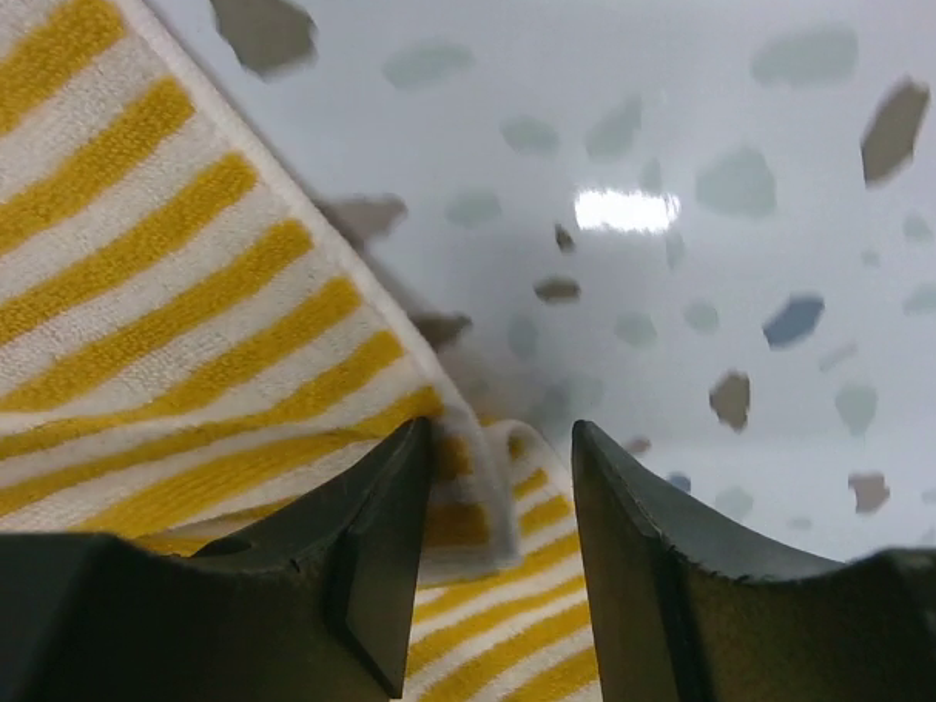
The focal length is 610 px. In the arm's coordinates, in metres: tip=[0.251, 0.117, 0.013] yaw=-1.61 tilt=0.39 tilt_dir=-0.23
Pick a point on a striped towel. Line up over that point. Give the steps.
Striped towel: at (207, 357)
Spot straight below the gripper: (497, 415)
Error right in the image ≈ -0.066 m
Error up in the image ≈ 0.022 m
Image right, in the arm's axes = (cos(yaw), sin(yaw)) = (cos(-1.61), sin(-1.61)) = (-0.039, -0.999)
Image up, in the arm's axes = (-sin(yaw), cos(yaw)) = (0.999, -0.039)
Move = error right × image right + error up × image up = -0.066 × (-0.039, -0.999) + 0.022 × (0.999, -0.039) = (0.025, 0.065) m
Target = tip + move = (0.251, 0.117) + (0.025, 0.065) = (0.276, 0.182) m
Distance to move = √(0.025² + 0.065²) = 0.070 m
Lined up before the move (within 0.02 m)? 0.070 ≥ 0.02, so no
